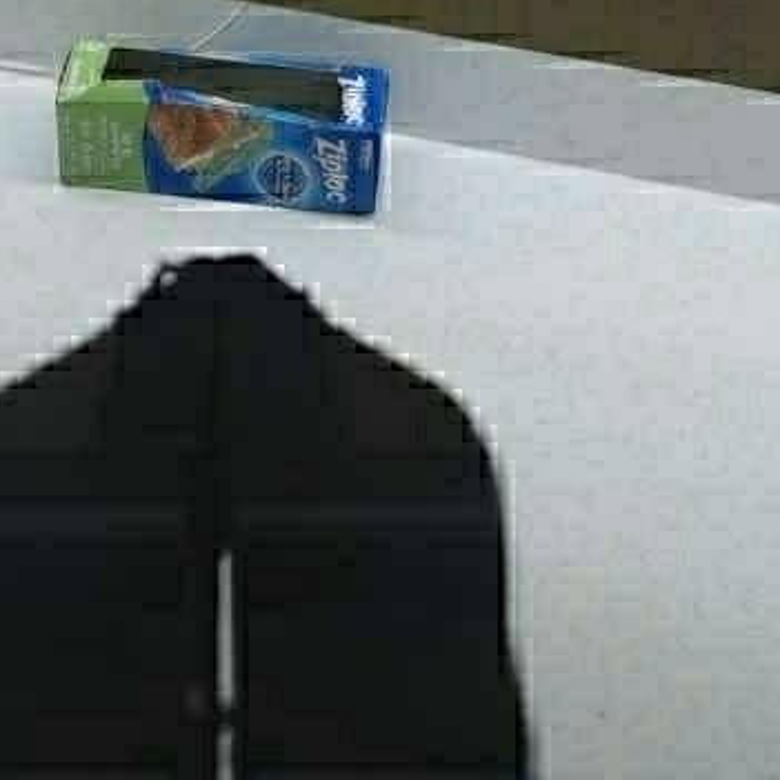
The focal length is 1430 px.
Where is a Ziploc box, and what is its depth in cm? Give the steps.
Pixel: (265, 130)
Opposite edges: (58, 109), (381, 142)
Apparent span = √((381 − 58)² + (142 − 109)²) = 325 px
Physical span ≈ 16.7 cm
Depth = focal length × physical span / apparent span = 1430 × 16.7 / 325 = 73.5 cm
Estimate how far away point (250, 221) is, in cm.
76.3
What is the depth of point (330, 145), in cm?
74.0
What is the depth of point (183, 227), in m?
0.756
